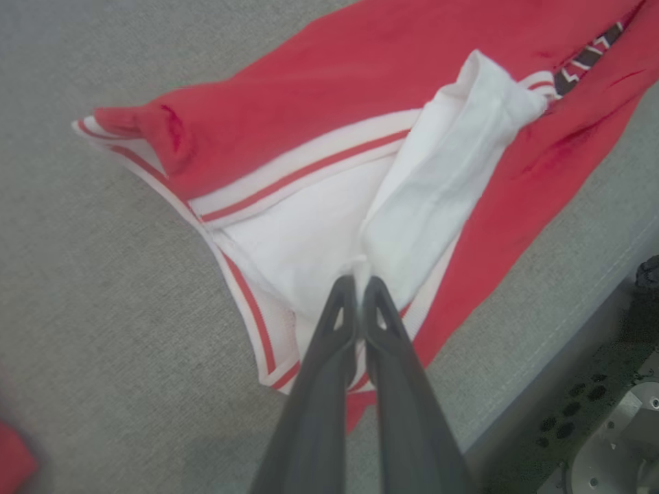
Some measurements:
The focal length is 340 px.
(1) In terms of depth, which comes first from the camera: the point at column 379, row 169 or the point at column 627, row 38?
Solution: The point at column 379, row 169, I think.
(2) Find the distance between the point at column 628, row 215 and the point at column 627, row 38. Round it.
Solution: The distance is about 11cm.
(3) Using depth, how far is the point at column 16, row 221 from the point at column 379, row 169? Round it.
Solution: The distance is about 17cm.
